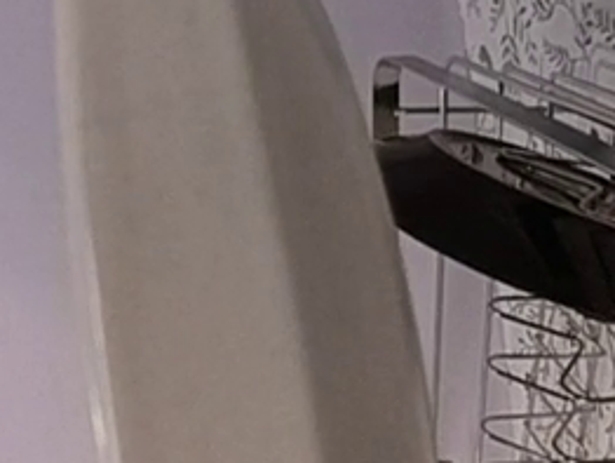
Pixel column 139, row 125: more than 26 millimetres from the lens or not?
Yep.
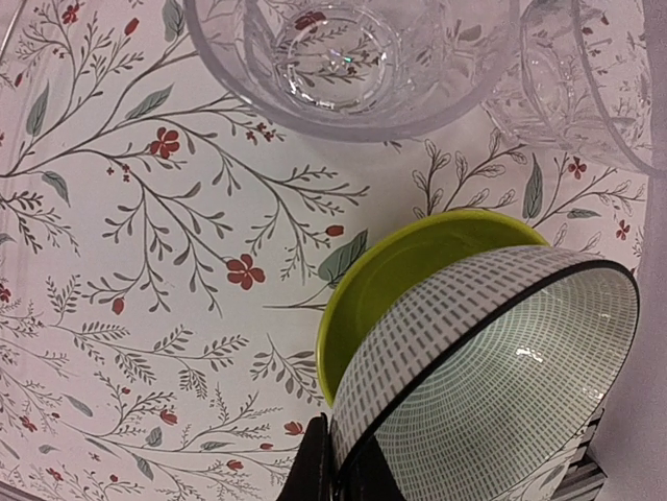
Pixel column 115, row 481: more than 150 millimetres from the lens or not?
Yep.
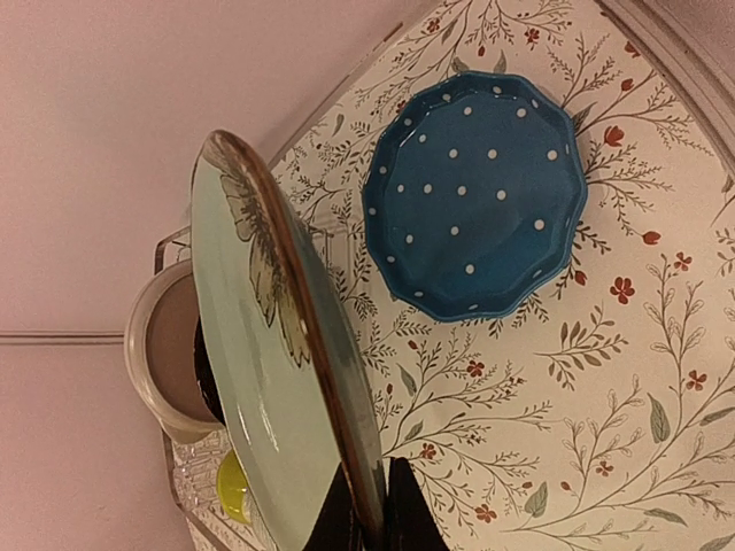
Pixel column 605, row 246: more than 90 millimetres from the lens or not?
Yep.
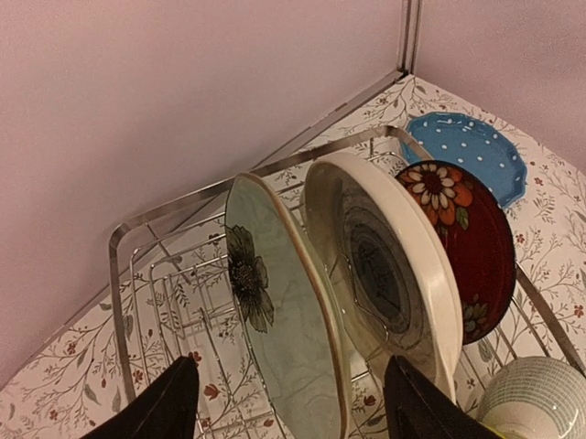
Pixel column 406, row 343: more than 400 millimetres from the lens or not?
Nope.
